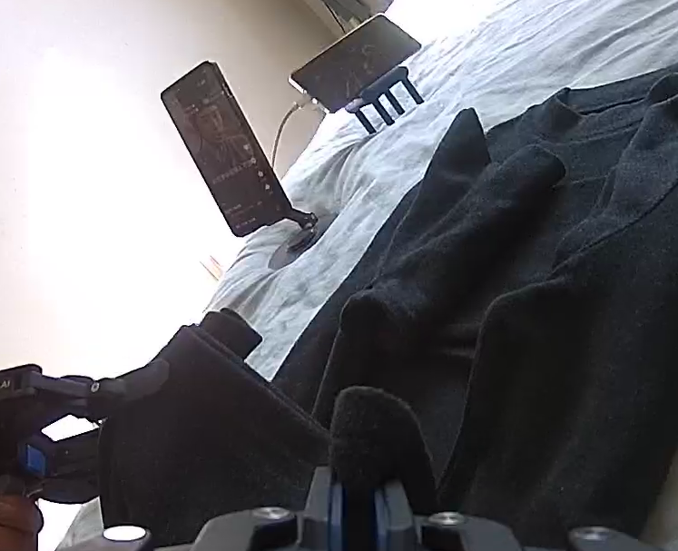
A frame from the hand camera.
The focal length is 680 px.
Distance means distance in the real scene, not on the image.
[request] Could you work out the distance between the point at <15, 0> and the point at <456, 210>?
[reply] 1495 mm.
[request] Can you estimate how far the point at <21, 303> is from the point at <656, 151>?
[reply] 1168 mm.
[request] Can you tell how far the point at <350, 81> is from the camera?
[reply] 792 mm.
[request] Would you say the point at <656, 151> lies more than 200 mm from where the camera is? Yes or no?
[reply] Yes.
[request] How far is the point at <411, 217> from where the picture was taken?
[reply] 424 mm.
